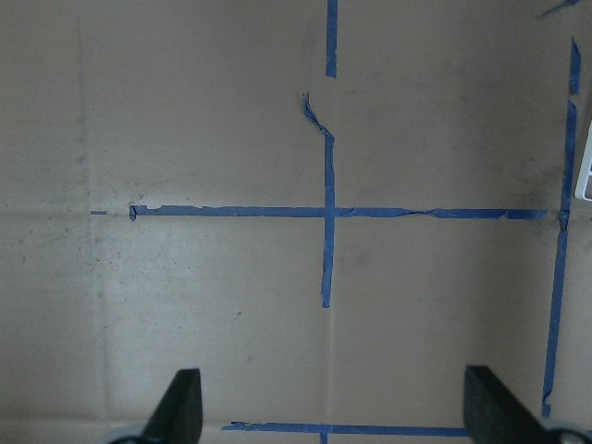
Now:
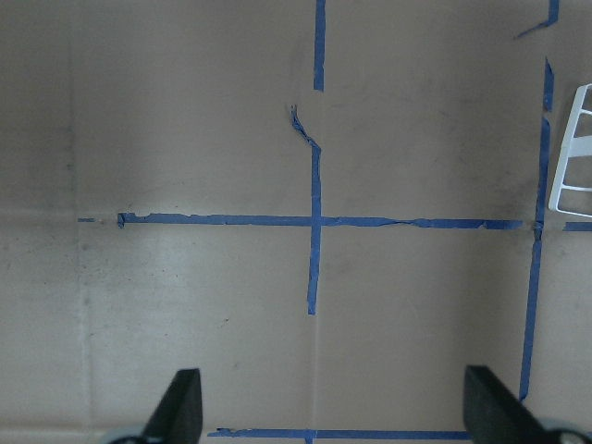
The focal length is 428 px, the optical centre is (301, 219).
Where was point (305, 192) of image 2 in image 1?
[318, 183]
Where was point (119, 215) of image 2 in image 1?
[131, 207]
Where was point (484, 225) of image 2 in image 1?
[506, 215]
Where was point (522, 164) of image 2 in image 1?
[546, 150]
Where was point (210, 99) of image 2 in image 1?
[220, 88]
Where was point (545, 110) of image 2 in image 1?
[571, 93]
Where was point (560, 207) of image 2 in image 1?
[587, 195]
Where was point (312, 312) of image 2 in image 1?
[326, 305]
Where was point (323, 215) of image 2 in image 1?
[336, 205]
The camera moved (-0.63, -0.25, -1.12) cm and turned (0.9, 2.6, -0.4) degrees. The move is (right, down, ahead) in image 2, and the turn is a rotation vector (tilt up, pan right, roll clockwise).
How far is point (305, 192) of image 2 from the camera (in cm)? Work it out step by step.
Match in image 1: (318, 183)
Lens distortion: small
Corrected for the turn = (318, 183) rotated by (-0.9, -2.6, 0.4) degrees = (299, 190)
Shift in x = 299 − 305 = -6 px, too small to triangulate
Depth ≈ 44.7 cm
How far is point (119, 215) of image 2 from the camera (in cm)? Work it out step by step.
Match in image 1: (131, 207)
Lens distortion: small
Corrected for the turn = (131, 207) rotated by (-0.9, -2.6, 0.4) degrees = (108, 212)
Shift in x = 108 − 119 = -11 px
Pixels from centre = 108 − 301 = -193 px
Depth = (focal length × move right − pixels from centre × move ahead) / shift = (428 × (-0.63) − (-193) × (-1.12)) / (-11) = (-269.64 − 216.16) / (-11) = -485.8 / (-11) = 44.2 cm
